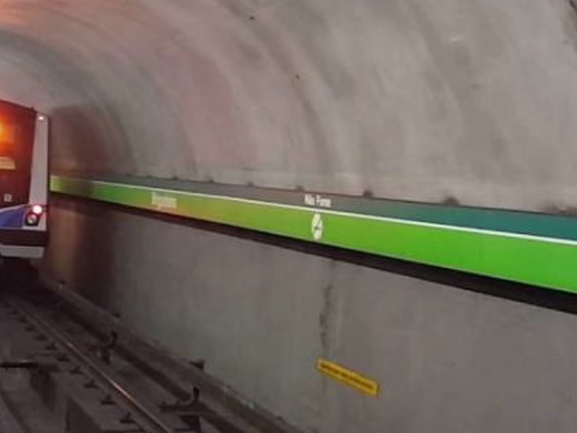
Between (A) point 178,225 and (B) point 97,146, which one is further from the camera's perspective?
(B) point 97,146

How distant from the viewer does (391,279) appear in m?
7.06

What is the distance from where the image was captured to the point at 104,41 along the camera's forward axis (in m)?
11.1

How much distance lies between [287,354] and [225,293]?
161 centimetres

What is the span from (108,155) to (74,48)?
2320 millimetres

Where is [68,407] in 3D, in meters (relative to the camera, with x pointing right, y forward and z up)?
(-2.02, 9.36, -1.76)

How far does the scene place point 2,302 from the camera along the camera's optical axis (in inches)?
594

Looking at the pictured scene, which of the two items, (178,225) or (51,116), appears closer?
(178,225)

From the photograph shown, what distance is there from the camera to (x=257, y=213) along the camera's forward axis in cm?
901

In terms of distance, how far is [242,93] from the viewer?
29.3 ft

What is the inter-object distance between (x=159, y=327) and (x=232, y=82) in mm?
3825

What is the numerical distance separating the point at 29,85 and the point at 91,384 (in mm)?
8003

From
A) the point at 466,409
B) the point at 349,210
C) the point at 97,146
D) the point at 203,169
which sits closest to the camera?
the point at 466,409

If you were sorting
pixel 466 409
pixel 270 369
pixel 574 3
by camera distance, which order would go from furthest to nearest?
pixel 270 369
pixel 466 409
pixel 574 3

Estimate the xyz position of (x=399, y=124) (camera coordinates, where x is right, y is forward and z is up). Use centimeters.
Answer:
(70, 669, 59)

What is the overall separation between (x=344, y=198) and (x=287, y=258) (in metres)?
1.41

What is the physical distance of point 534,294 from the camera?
5602 millimetres

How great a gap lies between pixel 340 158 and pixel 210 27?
6.03 feet

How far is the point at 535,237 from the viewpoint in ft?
17.9

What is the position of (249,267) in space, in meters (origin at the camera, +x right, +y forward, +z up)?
(-0.36, 9.47, -0.47)

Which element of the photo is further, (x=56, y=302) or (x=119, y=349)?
(x=56, y=302)

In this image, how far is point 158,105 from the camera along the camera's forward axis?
1117cm

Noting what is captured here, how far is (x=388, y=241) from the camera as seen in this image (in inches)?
269
